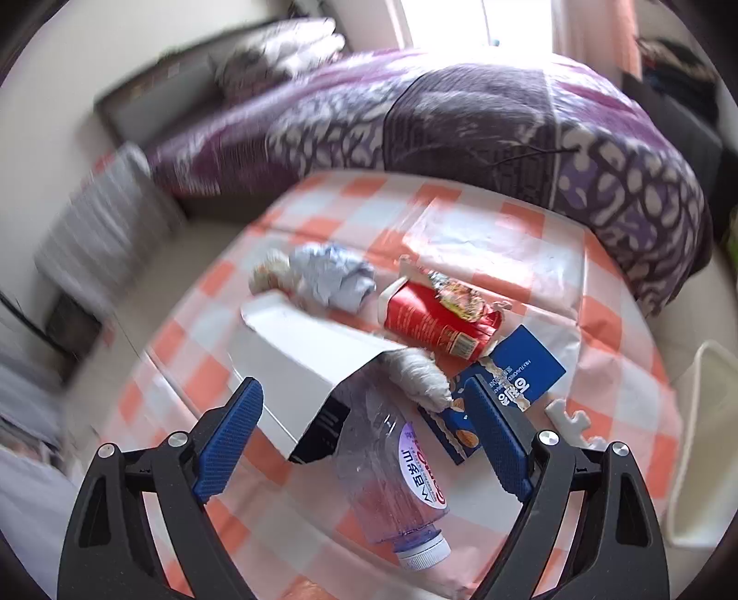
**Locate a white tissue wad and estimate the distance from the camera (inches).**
column 422, row 374, 7in

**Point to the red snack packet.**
column 438, row 323

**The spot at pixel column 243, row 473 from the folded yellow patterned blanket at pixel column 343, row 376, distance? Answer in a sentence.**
I can't find the folded yellow patterned blanket in this picture.

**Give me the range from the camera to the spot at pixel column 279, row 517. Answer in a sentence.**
The depth is 7in.

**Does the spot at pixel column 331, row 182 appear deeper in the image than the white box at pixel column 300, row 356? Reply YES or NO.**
YES

